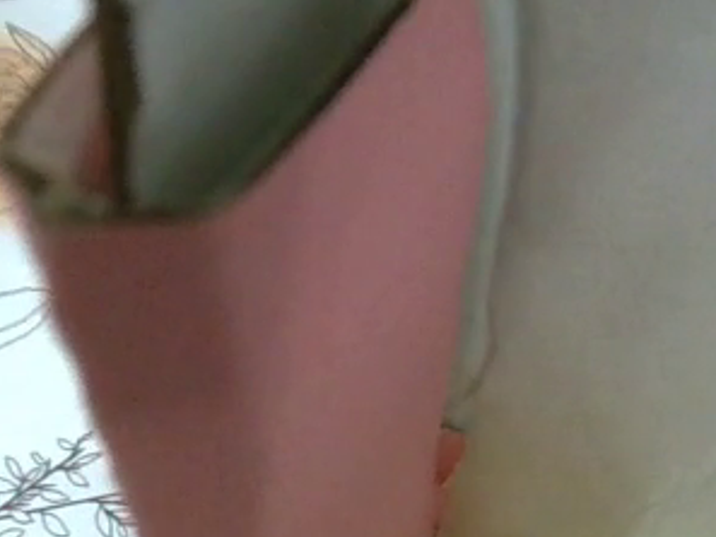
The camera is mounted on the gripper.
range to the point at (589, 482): 13.3 centimeters
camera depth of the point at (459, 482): 13.1 centimeters
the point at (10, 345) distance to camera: 14.9 centimeters
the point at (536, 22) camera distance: 13.7 centimeters
